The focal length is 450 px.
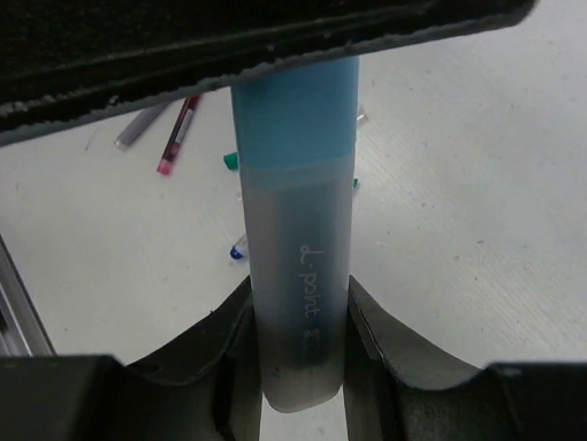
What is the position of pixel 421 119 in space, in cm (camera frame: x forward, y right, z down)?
(32.1, 9.2, -7.3)

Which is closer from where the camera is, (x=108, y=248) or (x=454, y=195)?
(x=454, y=195)

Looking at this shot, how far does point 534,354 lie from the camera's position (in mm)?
271

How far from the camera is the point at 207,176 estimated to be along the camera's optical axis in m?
0.364

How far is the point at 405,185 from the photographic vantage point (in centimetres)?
31.5

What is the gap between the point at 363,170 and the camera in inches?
12.84

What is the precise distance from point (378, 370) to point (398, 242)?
243mm

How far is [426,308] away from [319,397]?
0.194 metres

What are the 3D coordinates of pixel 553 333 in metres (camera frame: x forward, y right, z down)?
(0.270, 0.158, 0.069)

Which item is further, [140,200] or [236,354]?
[140,200]

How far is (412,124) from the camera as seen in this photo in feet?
1.055

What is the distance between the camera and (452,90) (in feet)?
1.043

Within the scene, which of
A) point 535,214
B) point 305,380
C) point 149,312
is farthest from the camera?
point 149,312

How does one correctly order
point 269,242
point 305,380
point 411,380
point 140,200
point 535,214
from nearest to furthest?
1. point 411,380
2. point 269,242
3. point 305,380
4. point 535,214
5. point 140,200

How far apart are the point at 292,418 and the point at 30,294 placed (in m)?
0.252

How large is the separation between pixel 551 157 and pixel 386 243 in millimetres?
122

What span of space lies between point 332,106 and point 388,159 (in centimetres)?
25.4

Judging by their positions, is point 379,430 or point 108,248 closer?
point 379,430

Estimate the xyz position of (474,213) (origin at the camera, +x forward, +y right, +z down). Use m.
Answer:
(0.298, 0.121, -0.005)

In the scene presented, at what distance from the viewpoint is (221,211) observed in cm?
35.4

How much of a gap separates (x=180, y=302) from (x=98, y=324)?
7.5 centimetres

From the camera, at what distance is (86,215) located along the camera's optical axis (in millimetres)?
392

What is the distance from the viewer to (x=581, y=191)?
280mm
